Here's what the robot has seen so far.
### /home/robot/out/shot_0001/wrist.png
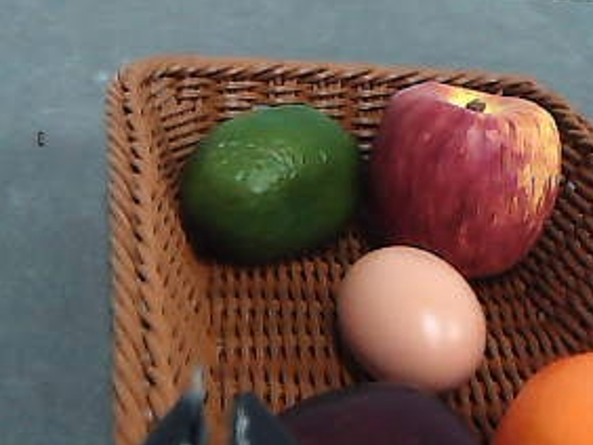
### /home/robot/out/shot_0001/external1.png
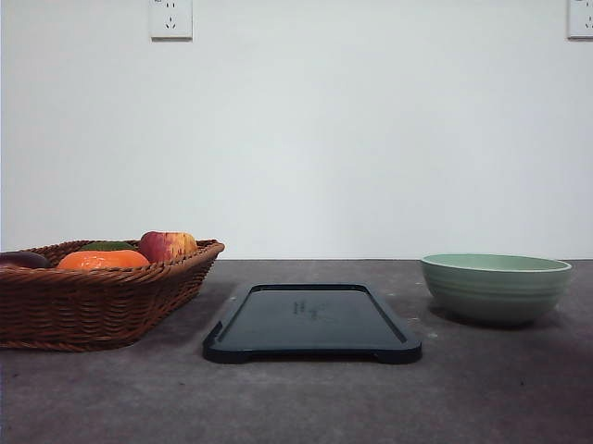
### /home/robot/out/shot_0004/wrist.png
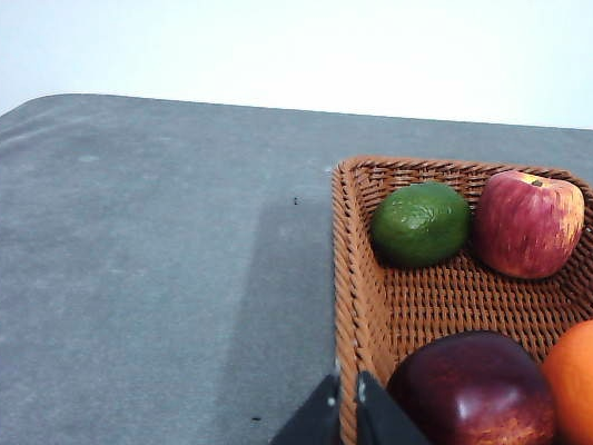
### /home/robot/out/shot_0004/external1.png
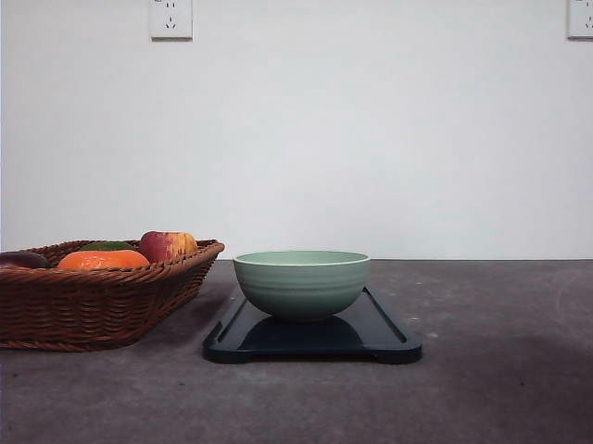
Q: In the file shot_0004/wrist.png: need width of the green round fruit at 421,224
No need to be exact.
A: I'd say 72 millimetres.
